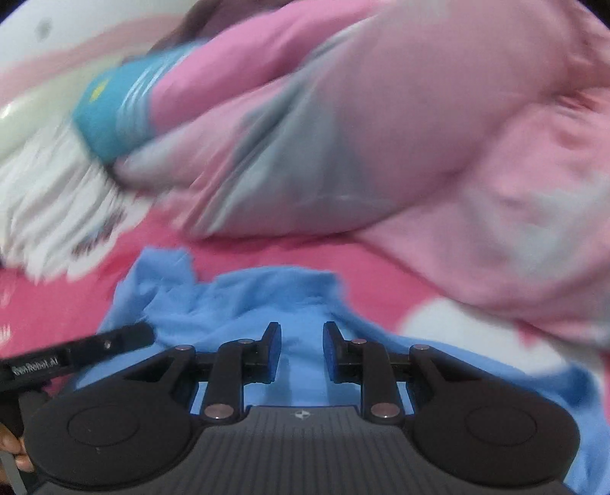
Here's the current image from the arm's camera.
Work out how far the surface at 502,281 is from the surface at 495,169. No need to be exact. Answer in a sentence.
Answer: Measured in 3D, the distance from the surface at 502,281 to the surface at 495,169 is 8 centimetres.
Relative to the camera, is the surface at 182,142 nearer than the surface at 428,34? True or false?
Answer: false
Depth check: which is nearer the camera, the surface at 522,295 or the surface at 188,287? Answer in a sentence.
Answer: Of the surface at 522,295 and the surface at 188,287, the shallower in depth is the surface at 522,295.
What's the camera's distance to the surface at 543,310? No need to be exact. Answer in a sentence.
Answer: The surface at 543,310 lies at roughly 14 centimetres from the camera.
